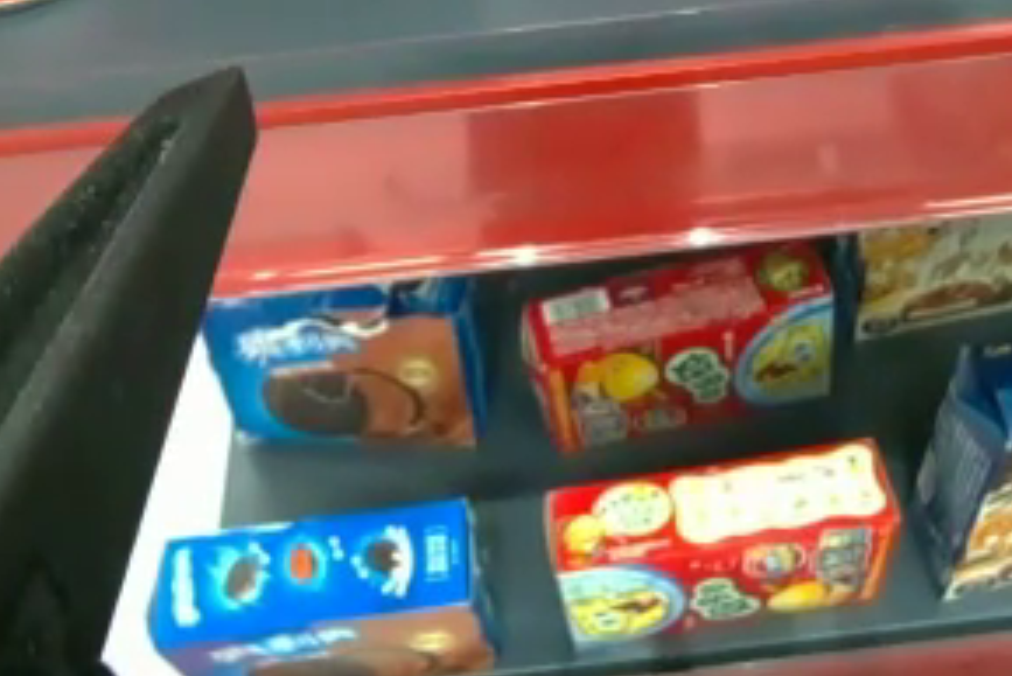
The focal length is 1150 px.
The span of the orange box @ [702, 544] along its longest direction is 13.9cm.
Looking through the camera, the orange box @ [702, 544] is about 46.0cm away.
